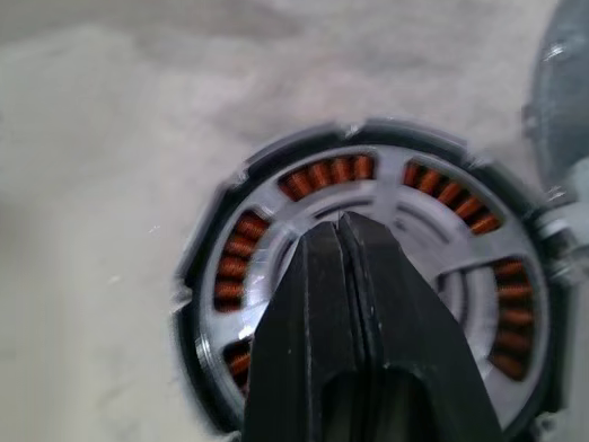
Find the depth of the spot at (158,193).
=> The camera is 140 millimeters from the spot at (158,193).
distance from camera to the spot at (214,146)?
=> Roughly 146 millimeters from the viewpoint.
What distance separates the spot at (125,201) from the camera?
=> Looks like 140 millimeters.
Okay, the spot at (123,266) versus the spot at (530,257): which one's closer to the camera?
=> The spot at (530,257), it seems.
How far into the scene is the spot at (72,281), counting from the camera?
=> 130 millimeters, roughly.
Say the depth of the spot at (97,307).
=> Somewhere near 126 millimeters.
